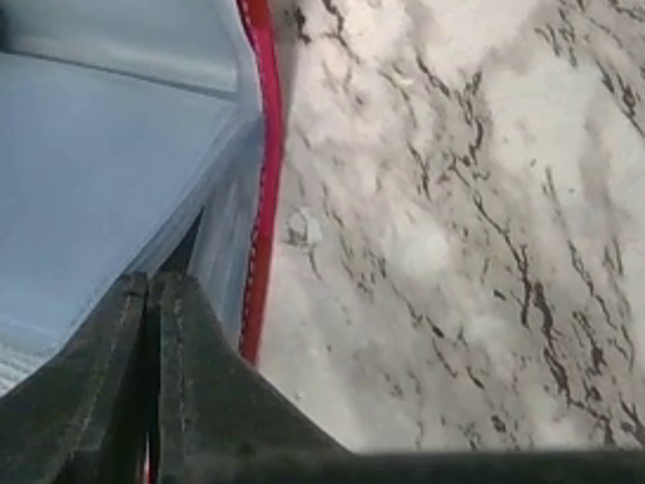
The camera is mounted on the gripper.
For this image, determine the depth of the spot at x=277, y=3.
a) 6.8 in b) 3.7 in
a
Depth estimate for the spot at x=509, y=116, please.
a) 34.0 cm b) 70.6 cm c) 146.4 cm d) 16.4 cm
d
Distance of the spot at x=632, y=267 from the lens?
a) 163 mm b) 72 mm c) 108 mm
a
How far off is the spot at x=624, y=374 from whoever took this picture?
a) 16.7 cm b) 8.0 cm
a
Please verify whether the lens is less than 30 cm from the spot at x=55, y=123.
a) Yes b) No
a
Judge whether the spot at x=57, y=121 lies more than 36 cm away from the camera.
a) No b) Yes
a
